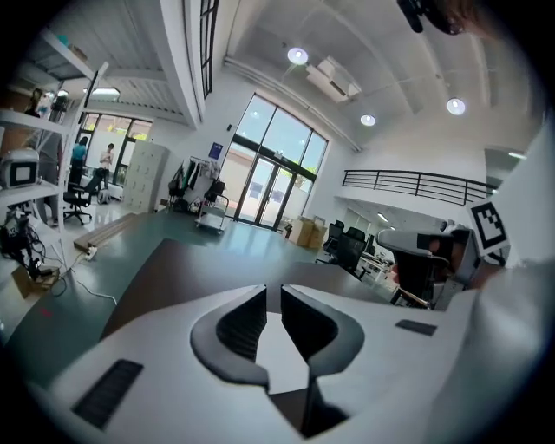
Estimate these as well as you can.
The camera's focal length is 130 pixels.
the spot at x=333, y=160 depth from viewpoint: 5.19m
more distant of the spot at x=222, y=125 / the spot at x=283, y=215: The spot at x=283, y=215
greater camera distance (the spot at x=225, y=128, the spot at x=304, y=168): The spot at x=304, y=168
the spot at x=250, y=148 camera distance: 3.94m
the spot at x=385, y=277 range from camera: 4.13m
